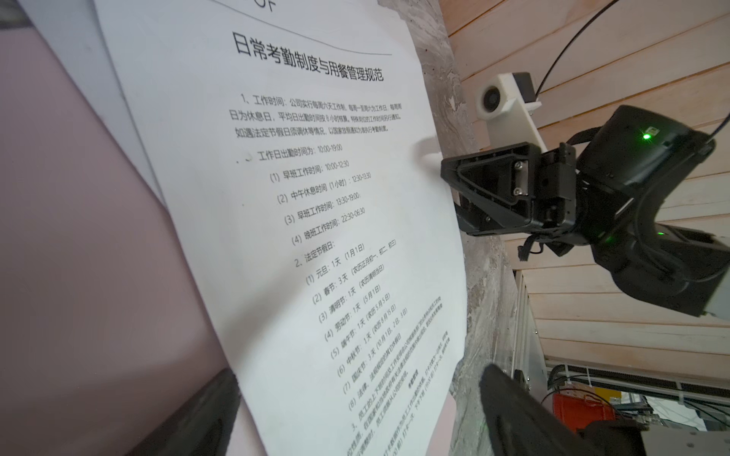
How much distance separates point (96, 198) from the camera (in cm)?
7.4

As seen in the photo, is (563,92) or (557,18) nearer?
(557,18)

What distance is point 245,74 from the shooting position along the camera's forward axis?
11.7cm

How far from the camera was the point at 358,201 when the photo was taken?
168 millimetres

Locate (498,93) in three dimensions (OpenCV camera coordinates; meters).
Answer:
(0.132, -0.124, 0.240)

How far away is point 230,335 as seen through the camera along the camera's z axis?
98 mm

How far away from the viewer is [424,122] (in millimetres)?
264

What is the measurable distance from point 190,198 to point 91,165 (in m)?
0.026

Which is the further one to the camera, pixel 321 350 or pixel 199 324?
pixel 321 350

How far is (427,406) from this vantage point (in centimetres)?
20.2

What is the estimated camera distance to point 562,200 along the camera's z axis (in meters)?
0.203

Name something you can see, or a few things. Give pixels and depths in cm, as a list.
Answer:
- pale pink folder (78, 236): 7.1 cm

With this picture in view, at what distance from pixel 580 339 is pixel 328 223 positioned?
0.746 meters

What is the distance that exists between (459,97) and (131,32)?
386mm

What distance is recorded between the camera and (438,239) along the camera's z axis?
25.3 cm

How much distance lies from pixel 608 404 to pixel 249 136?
0.886 metres

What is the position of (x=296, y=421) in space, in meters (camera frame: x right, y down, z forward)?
(-0.027, 0.078, 0.114)

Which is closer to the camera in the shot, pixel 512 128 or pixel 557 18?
pixel 512 128
